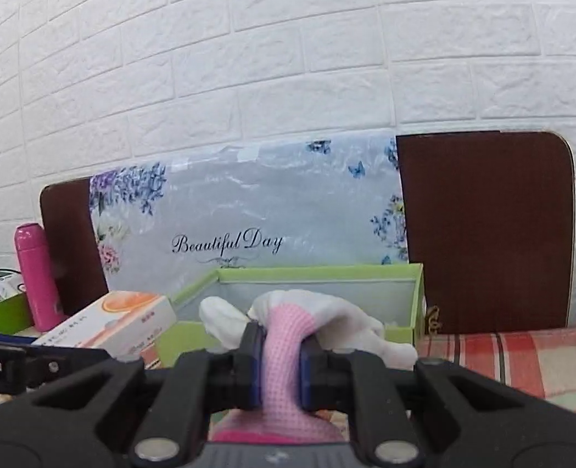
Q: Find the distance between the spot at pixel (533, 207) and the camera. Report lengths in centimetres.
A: ~40.9 cm
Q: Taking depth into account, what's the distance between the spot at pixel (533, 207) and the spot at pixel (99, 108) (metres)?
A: ~0.652 m
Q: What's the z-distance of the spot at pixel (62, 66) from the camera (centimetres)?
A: ~61.7 cm
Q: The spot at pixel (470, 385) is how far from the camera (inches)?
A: ~3.1 in
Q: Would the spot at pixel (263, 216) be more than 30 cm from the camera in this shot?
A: yes
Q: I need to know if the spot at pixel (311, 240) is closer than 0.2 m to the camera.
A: no
